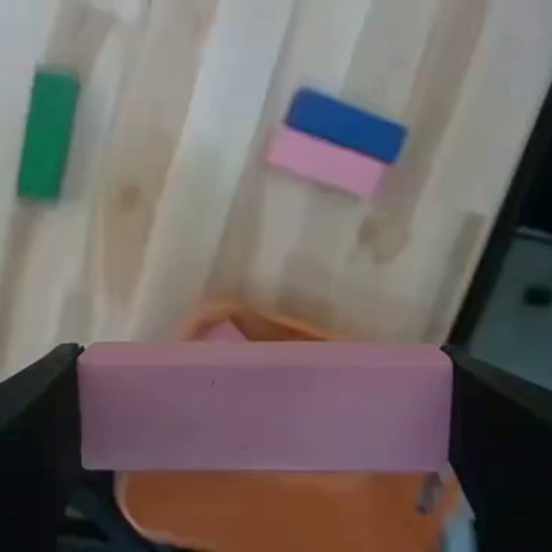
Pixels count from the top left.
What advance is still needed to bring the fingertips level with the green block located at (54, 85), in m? 0.201 metres.
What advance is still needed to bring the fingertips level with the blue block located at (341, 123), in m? 0.225 metres.
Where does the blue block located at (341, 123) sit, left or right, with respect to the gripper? Right.
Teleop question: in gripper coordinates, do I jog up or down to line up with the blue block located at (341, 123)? Up.
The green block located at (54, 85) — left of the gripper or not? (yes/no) Yes.
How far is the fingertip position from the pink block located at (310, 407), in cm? 1.5 centimetres.
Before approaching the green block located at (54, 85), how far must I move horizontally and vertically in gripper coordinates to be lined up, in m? Left 0.104 metres, then up 0.064 metres.
